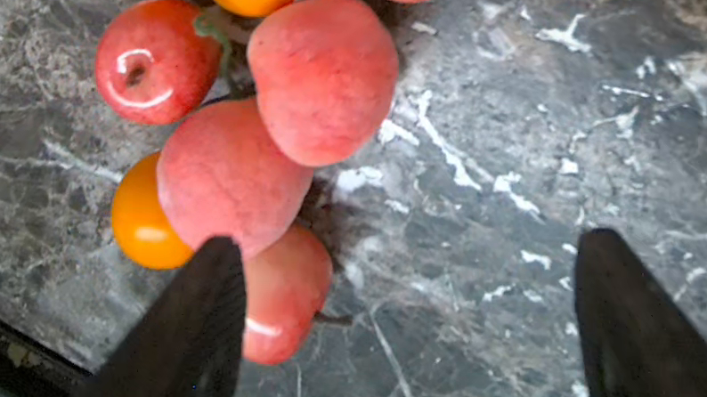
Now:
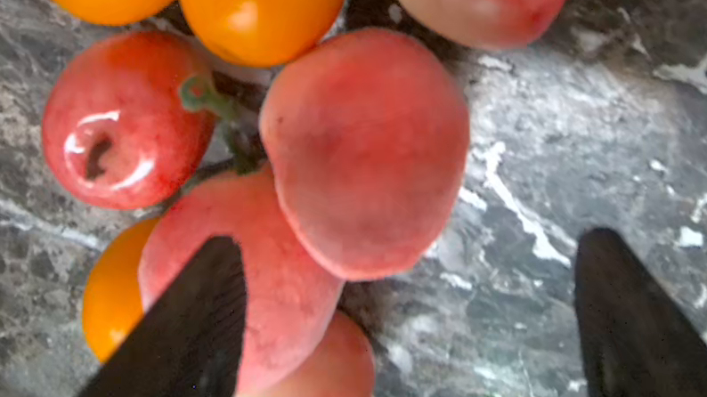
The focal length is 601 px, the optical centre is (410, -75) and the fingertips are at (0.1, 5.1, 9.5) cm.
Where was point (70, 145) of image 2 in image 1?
[115, 66]
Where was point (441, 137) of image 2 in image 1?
[373, 59]
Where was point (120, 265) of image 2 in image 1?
[142, 173]
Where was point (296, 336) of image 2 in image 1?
[267, 213]
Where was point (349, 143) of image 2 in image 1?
[308, 60]
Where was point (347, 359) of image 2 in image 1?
[310, 259]
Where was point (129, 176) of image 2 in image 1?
[155, 98]
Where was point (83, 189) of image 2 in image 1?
[121, 105]
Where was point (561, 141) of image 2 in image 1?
[473, 89]
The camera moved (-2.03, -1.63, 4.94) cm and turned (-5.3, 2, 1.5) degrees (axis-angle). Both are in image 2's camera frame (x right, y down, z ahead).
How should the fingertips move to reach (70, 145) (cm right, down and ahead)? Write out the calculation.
Match in image 1: (115, 66)
Lens distortion: small
Corrected for the turn = (115, 66) rotated by (5.3, -2, -1.5) degrees = (97, 18)
Parallax in y = 18 - 145 = -127 px
Pixels from centre = 18 - (-75) = 93 px
Depth = (focal length × move down - pixels from centre × move ahead) / parallax = (601 × (-1.63) - 93 × 4.94) / (-127) = (-979.63 - 459.42) / (-127) = -1439.05 / (-127) = 11.3 cm
Right of the camera ≈ -6.4 cm
Down from the camera ≈ 3.9 cm
From the fingertips = (right, down, depth) - fingertips = (-6.4, 3.9, 11.3) - (0.1, 5.1, 9.5) = (-6.5, -1.2, 1.8) cm
Would the fingertips close on that exact spot? no
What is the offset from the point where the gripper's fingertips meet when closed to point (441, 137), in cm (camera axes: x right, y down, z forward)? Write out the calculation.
Match in image 1: (373, 59)
Lens distortion: small
Corrected for the turn = (373, 59) rotated by (5.3, -2, -1.5) degrees = (355, 3)
Parallax in y = 3 - 137 = -134 px
Pixels from centre = 3 - (-75) = 78 px
Depth = (focal length × move down - pixels from centre × move ahead) / parallax = (601 × (-1.63) - 78 × 4.94) / (-134) = (-979.63 - 385.32) / (-134) = -1364.95 / (-134) = 10.2 cm
Right of the camera ≈ 0.5 cm
Down from the camera ≈ 3.3 cm
From the fingertips = (right, down, depth) - fingertips = (0.5, 3.3, 10.2) - (0.1, 5.1, 9.5) = (0.4, -1.8, 0.7) cm
Would the fingertips close on that exact spot? maybe
